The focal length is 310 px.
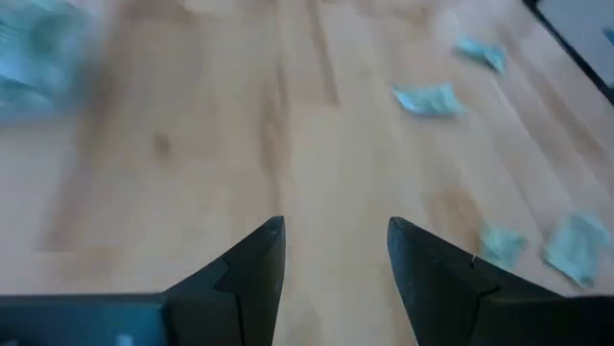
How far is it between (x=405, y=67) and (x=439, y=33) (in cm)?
9.2

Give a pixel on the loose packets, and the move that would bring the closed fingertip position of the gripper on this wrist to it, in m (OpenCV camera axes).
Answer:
(426, 99), offset (0.090, -0.085, 0.157)

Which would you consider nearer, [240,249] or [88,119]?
[240,249]

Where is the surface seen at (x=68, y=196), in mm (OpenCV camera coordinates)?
(-131, 11, 166)

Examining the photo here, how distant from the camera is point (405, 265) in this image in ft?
0.30

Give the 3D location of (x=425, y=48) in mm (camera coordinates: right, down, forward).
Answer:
(120, -132, 321)

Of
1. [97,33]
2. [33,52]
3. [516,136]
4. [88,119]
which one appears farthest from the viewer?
[516,136]

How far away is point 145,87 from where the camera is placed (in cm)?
21.8

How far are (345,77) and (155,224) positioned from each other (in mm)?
190

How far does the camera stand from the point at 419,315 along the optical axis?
8.3 cm

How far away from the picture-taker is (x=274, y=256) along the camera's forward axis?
0.274ft

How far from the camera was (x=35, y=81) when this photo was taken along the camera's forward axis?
16.6 cm

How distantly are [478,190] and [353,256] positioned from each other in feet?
0.38

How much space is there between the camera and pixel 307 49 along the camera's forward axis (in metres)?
0.28

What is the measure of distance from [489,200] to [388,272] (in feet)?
0.34

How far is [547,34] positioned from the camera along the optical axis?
398 mm

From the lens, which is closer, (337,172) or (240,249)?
(240,249)

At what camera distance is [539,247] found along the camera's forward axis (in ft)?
0.70
